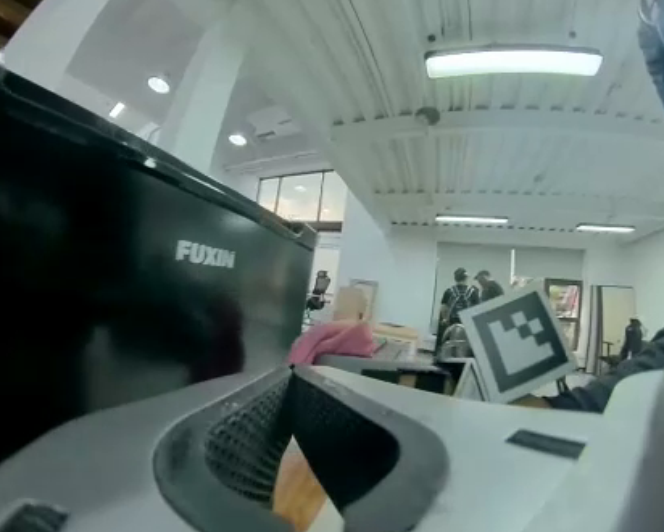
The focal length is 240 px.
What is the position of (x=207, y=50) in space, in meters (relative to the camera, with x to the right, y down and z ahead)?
(-0.657, -1.222, 0.950)

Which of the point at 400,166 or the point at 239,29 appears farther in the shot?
the point at 400,166

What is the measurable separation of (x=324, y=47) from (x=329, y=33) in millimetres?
146

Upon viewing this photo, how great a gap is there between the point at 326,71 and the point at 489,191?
3149 millimetres

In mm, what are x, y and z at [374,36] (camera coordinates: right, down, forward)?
(389, -1662, 1366)

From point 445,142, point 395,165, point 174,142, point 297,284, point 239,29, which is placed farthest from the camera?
point 395,165

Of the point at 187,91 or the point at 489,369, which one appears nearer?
the point at 489,369

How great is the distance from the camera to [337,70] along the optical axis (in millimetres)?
1736

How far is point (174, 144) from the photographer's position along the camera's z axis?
0.876m

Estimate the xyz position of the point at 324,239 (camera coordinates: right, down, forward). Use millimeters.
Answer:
(-188, -730, 6657)

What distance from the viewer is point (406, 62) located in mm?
1576

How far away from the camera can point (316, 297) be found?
5.066 m

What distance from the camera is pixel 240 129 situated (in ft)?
18.299

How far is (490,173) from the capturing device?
9.910ft

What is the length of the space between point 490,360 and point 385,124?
269.1 cm

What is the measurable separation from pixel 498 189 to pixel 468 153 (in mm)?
1170

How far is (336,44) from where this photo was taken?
1.465 meters

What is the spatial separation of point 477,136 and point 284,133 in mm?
4904

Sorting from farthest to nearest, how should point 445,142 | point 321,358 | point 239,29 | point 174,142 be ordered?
point 445,142, point 239,29, point 174,142, point 321,358

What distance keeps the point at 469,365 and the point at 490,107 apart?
2737 mm

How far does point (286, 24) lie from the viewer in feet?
4.195

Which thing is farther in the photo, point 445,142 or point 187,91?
point 445,142

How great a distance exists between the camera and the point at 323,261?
659.9 cm
